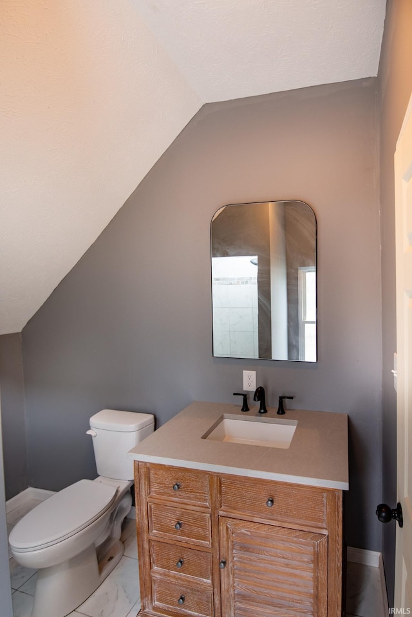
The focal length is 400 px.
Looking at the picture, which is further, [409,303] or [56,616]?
[56,616]

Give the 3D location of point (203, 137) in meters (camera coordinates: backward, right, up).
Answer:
(-2.24, -0.01, 0.96)

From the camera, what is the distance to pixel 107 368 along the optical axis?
255 cm

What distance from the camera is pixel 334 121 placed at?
6.53ft

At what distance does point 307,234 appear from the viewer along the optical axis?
2041 millimetres

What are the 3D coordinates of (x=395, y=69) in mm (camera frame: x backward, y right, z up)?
(-1259, 593, 750)

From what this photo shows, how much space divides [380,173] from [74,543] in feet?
7.26

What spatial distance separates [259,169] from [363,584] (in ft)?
7.00

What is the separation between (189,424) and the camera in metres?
1.98

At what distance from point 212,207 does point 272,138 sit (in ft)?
1.56

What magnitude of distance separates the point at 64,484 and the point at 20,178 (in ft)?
6.71

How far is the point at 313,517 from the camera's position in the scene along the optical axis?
1.45 meters

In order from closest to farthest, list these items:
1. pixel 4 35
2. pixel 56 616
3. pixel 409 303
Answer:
pixel 409 303, pixel 4 35, pixel 56 616

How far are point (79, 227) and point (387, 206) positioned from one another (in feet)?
5.27

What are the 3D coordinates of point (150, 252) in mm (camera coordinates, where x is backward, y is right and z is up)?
(-2400, -328, 336)

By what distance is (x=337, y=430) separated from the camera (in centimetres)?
185

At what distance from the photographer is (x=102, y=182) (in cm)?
215

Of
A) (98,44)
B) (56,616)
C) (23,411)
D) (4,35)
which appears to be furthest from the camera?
(23,411)

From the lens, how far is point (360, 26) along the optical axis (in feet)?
5.20

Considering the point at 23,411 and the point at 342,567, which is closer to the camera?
the point at 342,567

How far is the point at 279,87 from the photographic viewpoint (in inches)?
80.1

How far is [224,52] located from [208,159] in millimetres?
560

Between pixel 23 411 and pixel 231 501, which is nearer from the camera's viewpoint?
pixel 231 501
